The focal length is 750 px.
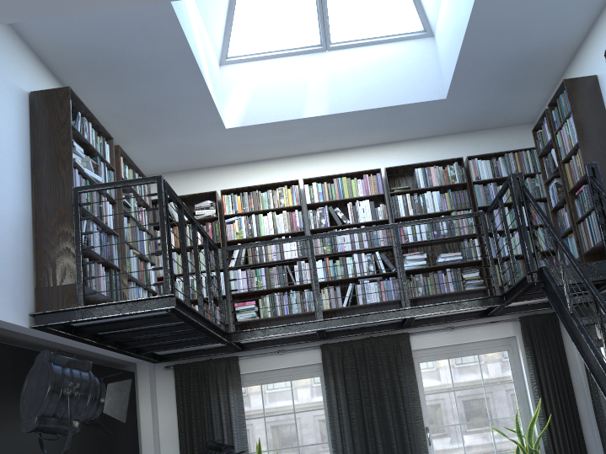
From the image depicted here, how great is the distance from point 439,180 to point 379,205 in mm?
718

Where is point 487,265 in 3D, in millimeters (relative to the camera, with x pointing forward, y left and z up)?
(7076, -1761, -370)

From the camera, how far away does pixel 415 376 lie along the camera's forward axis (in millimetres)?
7714

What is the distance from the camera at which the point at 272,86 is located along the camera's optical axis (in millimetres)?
7551

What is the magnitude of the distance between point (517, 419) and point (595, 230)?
239 cm

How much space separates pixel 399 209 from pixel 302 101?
157 cm

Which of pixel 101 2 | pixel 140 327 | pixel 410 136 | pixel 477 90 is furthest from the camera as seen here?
pixel 410 136

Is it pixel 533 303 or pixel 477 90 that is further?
pixel 533 303

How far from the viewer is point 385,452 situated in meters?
7.52

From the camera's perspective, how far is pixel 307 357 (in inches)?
311

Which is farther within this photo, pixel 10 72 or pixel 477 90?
pixel 477 90

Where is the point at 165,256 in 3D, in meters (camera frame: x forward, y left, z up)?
(4.98, 0.91, -0.19)

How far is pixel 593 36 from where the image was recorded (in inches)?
248

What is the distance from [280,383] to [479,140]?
3483mm

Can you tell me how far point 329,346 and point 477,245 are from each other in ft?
6.15

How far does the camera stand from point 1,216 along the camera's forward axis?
4.71 m

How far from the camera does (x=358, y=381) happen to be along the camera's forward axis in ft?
25.2

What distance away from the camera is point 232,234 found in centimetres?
800

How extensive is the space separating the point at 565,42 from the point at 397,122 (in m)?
1.96

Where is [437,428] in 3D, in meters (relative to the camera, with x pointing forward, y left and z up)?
(7.75, -1.39, -2.09)

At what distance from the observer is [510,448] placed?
25.1ft

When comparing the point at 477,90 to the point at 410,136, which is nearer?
the point at 477,90

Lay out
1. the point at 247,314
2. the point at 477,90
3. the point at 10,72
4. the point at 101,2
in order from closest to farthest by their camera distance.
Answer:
the point at 101,2
the point at 10,72
the point at 477,90
the point at 247,314
